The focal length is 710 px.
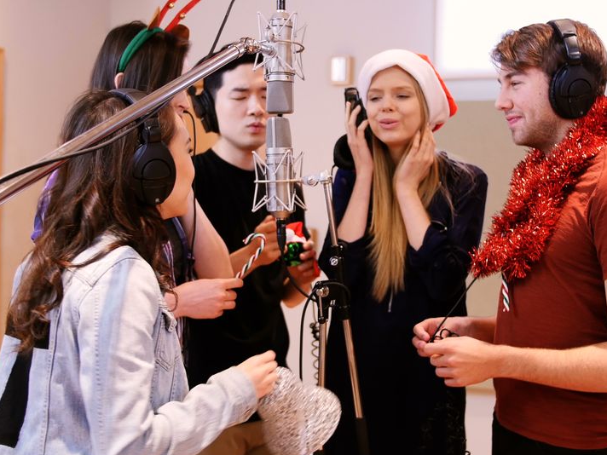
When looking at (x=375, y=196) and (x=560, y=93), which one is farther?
(x=375, y=196)

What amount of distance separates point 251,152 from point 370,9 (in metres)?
1.78

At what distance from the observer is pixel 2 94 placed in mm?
3605

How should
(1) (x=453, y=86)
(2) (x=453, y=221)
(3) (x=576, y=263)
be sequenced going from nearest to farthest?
1. (3) (x=576, y=263)
2. (2) (x=453, y=221)
3. (1) (x=453, y=86)

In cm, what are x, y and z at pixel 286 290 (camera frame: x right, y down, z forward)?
(-5, 19, 214)

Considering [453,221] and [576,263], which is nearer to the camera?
[576,263]

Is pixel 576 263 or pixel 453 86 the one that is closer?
pixel 576 263

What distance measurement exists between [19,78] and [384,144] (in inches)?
95.2

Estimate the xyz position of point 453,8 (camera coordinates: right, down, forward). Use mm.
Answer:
(749, -1092, 3486)

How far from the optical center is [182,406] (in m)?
1.16

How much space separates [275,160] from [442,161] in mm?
743

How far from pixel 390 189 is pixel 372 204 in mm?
66

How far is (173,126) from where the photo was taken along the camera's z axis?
1.32 m

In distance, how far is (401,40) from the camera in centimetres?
359

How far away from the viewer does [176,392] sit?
124cm

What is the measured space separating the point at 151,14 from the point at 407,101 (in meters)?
2.64

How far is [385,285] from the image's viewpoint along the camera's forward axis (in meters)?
1.89

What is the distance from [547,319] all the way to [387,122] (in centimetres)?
76

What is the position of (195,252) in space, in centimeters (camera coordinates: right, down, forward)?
(-28, 7, 187)

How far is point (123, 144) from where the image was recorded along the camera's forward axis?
124 cm

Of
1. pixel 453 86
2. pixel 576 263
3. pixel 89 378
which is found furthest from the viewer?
pixel 453 86

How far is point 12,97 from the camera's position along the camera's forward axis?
144 inches

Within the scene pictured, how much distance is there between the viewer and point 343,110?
3712 mm
